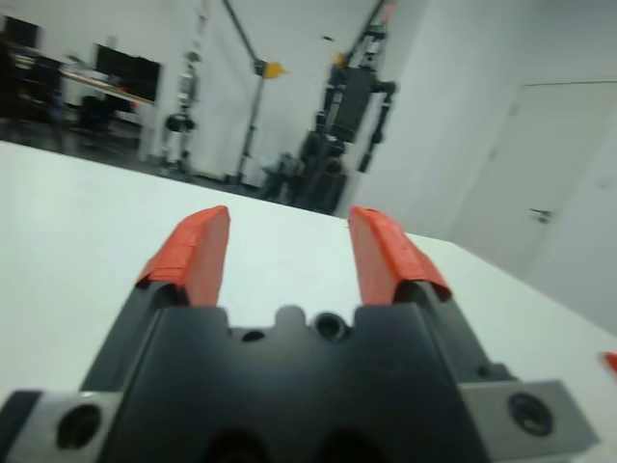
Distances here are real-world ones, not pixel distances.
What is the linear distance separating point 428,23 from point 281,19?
134.4 cm

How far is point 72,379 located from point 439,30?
342.5 cm

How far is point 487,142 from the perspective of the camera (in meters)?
3.047

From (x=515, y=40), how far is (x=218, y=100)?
9.736 feet

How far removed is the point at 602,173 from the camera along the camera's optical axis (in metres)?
2.044

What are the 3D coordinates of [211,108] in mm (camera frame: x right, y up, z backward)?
(-786, 1343, -2902)

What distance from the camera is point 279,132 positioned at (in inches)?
124.00

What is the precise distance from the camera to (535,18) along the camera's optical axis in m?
2.710

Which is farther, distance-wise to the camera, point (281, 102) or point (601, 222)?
point (281, 102)

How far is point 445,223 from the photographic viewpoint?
3227mm

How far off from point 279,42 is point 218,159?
1.292 m

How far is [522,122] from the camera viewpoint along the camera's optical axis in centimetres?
276.0

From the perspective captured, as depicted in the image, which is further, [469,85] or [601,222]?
[469,85]

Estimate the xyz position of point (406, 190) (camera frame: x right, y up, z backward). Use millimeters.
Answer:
(1210, 544, -3018)

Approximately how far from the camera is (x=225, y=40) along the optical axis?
2711 millimetres

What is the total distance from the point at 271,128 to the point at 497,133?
2.364m

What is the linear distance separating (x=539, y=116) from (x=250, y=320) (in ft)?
11.581

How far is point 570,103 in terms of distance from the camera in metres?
2.352

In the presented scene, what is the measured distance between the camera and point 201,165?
307.6cm

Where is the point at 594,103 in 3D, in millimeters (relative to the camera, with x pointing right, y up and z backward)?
(2384, 1089, -2166)
